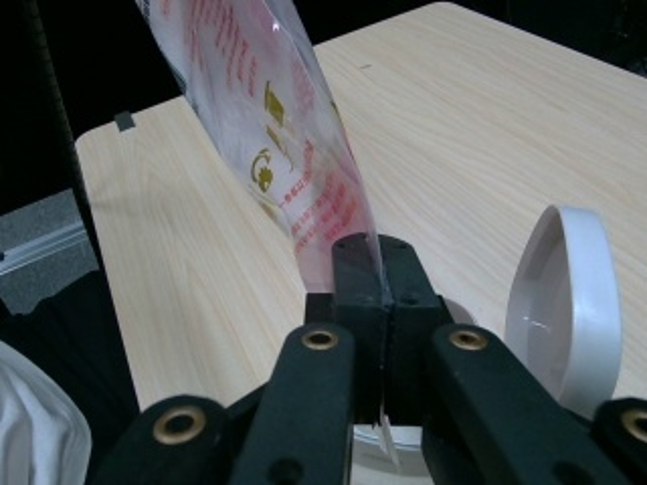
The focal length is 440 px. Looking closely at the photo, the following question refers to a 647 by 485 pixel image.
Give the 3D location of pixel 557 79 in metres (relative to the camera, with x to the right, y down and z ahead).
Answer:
(0.272, -0.189, 0.503)

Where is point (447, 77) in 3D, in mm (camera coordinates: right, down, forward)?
(153, -203, 537)

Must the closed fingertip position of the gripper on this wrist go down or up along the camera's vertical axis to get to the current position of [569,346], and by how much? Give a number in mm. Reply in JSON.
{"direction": "down", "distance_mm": 20}

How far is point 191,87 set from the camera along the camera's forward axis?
16.1 centimetres

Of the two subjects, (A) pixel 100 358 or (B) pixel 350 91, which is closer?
(A) pixel 100 358

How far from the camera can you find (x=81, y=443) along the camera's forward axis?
34.2 cm

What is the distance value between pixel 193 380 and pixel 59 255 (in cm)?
116.6

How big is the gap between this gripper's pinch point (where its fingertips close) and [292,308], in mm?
237

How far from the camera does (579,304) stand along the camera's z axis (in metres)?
0.114

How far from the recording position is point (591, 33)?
4.595 feet

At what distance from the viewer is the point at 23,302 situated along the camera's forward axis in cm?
117.6

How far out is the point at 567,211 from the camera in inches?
5.39

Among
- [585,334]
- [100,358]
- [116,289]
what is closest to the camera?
[585,334]

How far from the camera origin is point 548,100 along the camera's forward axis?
0.477 m

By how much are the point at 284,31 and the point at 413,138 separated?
14.54 inches

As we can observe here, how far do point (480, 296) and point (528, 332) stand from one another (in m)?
0.146

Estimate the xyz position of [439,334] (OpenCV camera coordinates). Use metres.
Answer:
(0.019, 0.015, 0.073)

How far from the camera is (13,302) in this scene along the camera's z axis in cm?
118.1

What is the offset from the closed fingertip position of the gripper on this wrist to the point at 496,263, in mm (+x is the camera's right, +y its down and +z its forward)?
(125, 10, 231)

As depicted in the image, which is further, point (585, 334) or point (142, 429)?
point (585, 334)

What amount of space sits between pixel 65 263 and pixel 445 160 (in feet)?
3.883

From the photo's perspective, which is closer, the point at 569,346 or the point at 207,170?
the point at 569,346

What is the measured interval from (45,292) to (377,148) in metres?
1.110

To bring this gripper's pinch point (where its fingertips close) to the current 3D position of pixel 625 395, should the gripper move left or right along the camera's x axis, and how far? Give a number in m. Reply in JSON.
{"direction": "right", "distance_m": 0.175}

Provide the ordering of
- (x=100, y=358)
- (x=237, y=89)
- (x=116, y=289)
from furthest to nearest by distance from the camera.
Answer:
(x=100, y=358) > (x=116, y=289) > (x=237, y=89)

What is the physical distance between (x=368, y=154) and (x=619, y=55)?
1.508 m

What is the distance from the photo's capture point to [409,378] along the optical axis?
8.1cm
